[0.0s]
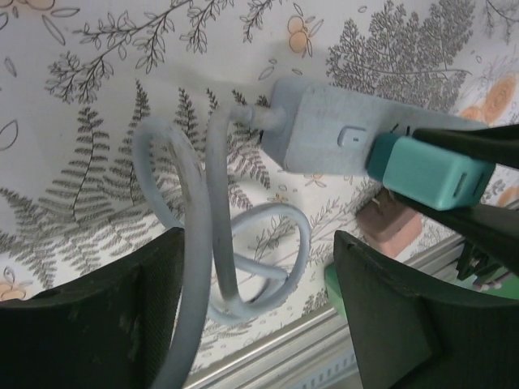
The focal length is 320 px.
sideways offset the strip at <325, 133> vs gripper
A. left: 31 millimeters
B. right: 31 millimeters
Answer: B.
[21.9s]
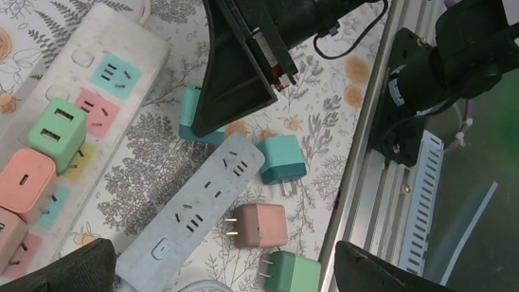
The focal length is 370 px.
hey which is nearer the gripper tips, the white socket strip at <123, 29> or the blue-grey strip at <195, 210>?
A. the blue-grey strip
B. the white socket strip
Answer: A.
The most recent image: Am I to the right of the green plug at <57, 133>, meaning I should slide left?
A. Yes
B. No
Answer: A.
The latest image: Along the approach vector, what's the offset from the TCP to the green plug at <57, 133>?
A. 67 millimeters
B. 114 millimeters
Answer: B.
